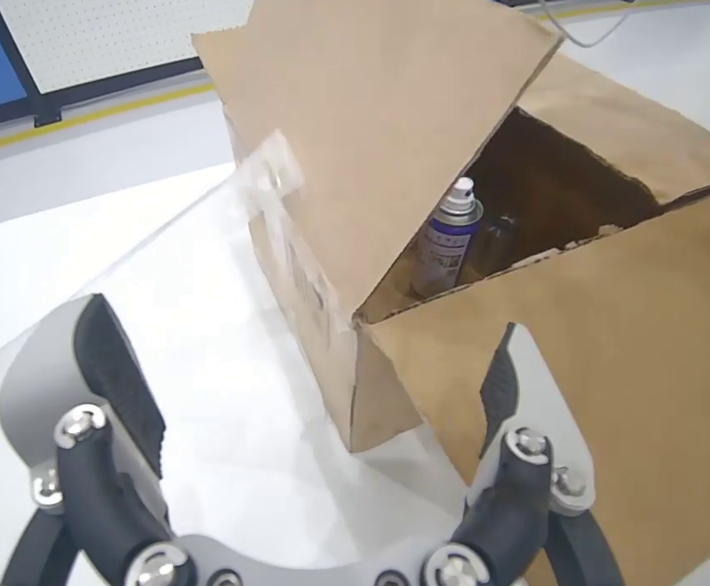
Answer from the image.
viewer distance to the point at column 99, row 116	76.6 in
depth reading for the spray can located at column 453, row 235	12.5 in
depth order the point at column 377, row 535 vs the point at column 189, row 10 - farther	the point at column 189, row 10
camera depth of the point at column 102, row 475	2.5 in
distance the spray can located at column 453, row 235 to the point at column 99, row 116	91.7 in
